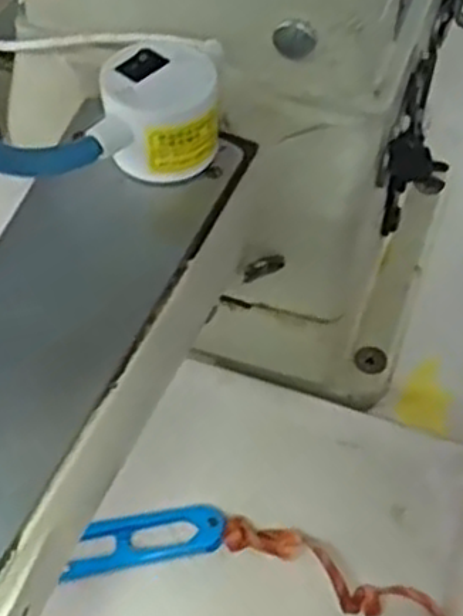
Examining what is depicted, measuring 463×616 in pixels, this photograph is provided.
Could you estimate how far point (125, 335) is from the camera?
27.0 centimetres

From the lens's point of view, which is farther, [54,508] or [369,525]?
[369,525]

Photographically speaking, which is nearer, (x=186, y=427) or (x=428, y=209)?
(x=186, y=427)

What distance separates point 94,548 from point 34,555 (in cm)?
13.0

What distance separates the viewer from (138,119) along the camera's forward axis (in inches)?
11.21

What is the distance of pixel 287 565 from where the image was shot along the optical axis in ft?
1.17

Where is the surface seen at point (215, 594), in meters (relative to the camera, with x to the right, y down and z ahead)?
(-0.006, 0.107, 0.356)

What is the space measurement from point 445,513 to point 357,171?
150mm

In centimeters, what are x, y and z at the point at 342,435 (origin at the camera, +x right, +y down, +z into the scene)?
(4.7, 5.3, 39.4)

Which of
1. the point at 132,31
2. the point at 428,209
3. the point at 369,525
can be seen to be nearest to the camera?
the point at 132,31

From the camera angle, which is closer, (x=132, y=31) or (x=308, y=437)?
(x=132, y=31)

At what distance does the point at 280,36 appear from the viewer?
0.32m

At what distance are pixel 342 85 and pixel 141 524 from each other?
7.38 inches

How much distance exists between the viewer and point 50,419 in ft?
0.83

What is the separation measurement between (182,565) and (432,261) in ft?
0.66

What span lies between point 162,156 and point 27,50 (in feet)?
0.31

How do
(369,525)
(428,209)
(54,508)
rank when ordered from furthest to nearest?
(428,209) > (369,525) > (54,508)

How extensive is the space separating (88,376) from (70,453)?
0.073 feet

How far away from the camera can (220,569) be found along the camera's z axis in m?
0.36

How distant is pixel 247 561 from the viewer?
36.0 centimetres

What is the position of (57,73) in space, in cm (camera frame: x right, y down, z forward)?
(-6.5, -8.9, 35.3)

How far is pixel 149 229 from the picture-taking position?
291 mm

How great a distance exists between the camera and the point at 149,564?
1.196 ft
